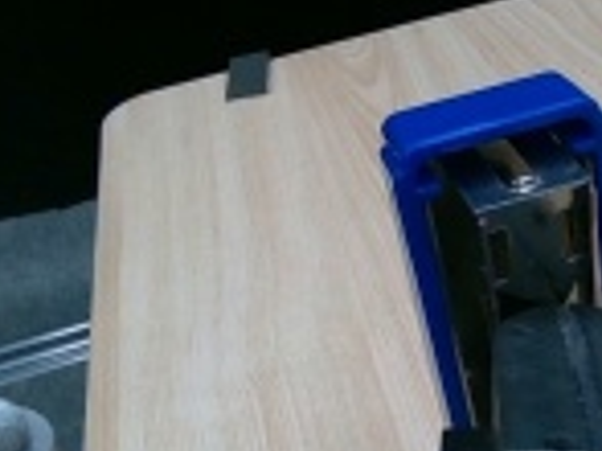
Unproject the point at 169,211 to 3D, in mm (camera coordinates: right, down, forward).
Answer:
(-50, -5, 374)

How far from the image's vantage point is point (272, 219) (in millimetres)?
350

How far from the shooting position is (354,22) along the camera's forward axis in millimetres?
1090

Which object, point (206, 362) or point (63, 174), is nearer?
point (206, 362)

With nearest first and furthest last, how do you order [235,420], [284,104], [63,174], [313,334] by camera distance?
[235,420], [313,334], [284,104], [63,174]

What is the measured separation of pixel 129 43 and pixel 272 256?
2.883 ft

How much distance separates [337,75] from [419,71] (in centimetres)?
4.1

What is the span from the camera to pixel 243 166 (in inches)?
15.41

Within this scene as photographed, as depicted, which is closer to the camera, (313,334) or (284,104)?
(313,334)

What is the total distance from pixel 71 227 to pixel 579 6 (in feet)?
4.51

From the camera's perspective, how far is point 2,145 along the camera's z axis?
1303 millimetres

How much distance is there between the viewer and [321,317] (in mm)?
292

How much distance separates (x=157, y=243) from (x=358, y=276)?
3.52 inches

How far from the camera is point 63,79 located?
1.20 metres

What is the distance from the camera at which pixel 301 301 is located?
0.30 m

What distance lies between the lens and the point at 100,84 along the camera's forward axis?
3.958 feet

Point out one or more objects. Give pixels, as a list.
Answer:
- upturned lid (505, 223)

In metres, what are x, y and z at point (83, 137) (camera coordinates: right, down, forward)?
(-0.276, -0.112, 1.277)
